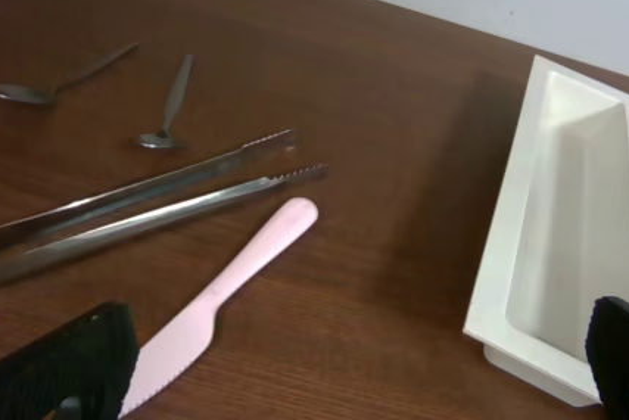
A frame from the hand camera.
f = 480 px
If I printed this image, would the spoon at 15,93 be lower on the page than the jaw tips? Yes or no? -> No.
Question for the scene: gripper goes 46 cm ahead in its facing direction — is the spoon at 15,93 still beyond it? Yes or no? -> no
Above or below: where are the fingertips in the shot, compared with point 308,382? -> In the shot, the fingertips are above point 308,382.
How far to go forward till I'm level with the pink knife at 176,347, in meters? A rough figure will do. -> To be level with the pink knife at 176,347, the gripper must still advance 0.09 m.
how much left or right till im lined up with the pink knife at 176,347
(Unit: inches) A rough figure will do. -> The lateral shift required before the jaws line up with the pink knife at 176,347 is 3 in left.
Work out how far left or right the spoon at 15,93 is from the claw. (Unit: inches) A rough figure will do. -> I need to move sideways to line up with the spoon at 15,93, and the move is 9 in left.
